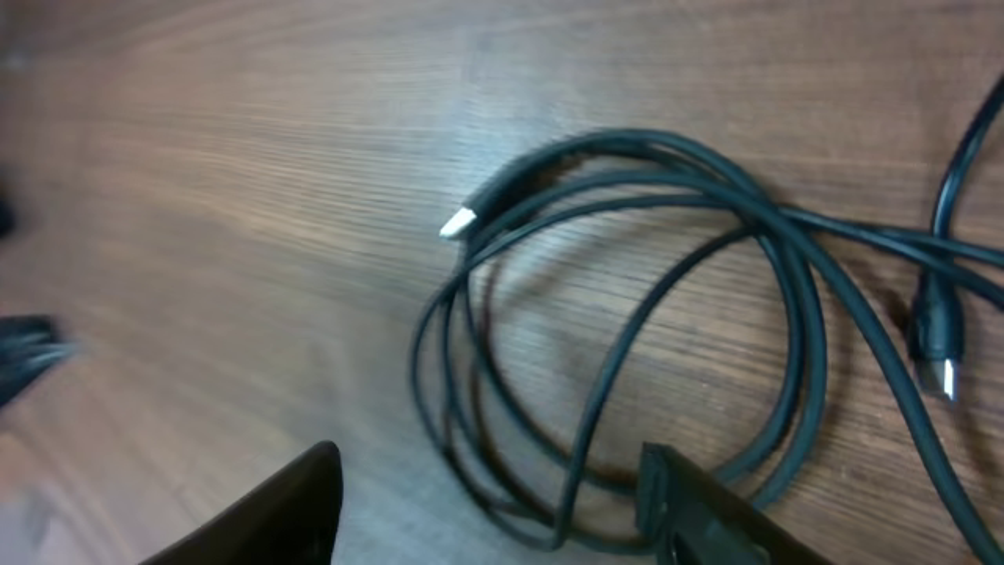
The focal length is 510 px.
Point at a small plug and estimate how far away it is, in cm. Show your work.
Location: (935, 335)
Edges: (928, 393), (943, 278)
Apparent span = √((943 − 928)² + (393 − 278)²) = 116 px
True span ≈ 2.7 cm
Depth = focal length × true span / apparent span = 510 × 2.7 / 116 = 11.9 cm
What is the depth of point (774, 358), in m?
0.136
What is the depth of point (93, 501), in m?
0.322
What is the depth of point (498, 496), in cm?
17.4
